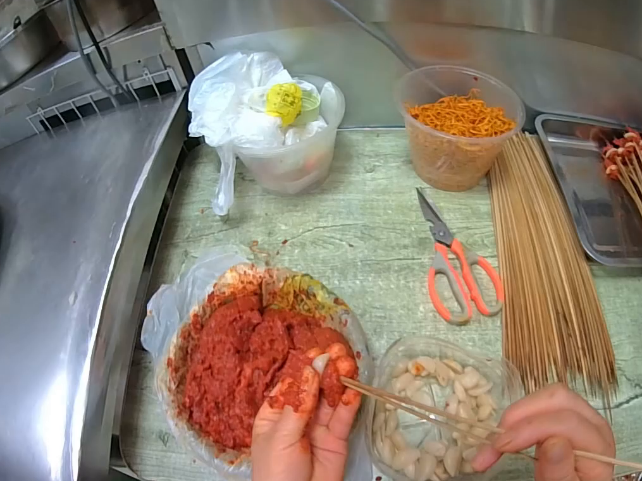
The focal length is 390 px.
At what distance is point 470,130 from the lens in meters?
0.457

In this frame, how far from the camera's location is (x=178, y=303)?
437 millimetres

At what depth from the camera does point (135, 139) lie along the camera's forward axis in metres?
0.509

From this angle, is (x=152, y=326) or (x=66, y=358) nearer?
(x=66, y=358)

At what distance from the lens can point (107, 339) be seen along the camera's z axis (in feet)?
1.222

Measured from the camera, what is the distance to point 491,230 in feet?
1.619

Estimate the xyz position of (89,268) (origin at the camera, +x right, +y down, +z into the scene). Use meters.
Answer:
(-0.267, 0.024, 0.392)

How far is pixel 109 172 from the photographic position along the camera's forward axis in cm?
47.6

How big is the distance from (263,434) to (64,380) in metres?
0.231

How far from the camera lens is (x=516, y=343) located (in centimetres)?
39.7

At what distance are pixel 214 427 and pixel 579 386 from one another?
41.3 cm

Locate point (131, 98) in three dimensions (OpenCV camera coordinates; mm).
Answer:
(-323, -251, 579)

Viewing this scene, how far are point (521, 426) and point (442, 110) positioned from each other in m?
0.435

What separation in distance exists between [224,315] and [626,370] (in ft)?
1.631

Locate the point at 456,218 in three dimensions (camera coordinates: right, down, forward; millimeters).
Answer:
(183, -33, 507)

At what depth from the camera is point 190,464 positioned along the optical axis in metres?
0.372

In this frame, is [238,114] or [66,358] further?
[238,114]

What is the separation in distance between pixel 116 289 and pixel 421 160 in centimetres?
42.0

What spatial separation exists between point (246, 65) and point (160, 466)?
51.2 cm

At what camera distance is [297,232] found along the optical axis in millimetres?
525
